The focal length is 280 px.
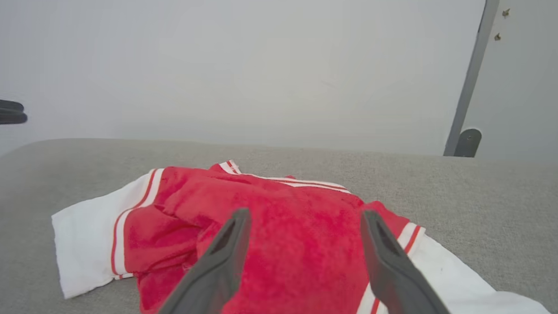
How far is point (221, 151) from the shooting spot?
0.41 meters

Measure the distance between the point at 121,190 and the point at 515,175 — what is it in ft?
1.52

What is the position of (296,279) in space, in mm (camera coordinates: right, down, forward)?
(12, 82, 184)

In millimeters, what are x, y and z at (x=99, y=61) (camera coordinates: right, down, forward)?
(-395, -210, 650)

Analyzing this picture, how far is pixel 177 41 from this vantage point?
22.57 inches

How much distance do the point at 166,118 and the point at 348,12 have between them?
475 millimetres

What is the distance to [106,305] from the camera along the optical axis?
0.24m

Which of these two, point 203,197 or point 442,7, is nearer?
point 203,197

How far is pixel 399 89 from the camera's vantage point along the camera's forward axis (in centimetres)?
51.1

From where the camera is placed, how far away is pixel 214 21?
53.0cm

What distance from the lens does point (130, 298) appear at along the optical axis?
0.787 ft

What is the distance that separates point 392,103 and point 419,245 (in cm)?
36.4

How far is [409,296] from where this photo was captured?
0.225ft

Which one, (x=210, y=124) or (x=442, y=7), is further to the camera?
(x=210, y=124)

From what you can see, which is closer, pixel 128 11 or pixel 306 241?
pixel 306 241

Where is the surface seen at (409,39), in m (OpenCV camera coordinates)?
(0.219, -0.196, 0.459)

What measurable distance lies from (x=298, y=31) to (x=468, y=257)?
1.425 feet

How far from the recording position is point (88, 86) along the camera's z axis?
0.70 m

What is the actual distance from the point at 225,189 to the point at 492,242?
0.24 meters

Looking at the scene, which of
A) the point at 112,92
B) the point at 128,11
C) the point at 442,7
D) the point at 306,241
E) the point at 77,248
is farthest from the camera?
the point at 112,92

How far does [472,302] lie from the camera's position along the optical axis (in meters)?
0.18

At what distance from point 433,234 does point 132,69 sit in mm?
663

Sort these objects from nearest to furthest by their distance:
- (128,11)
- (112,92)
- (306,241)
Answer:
(306,241)
(128,11)
(112,92)
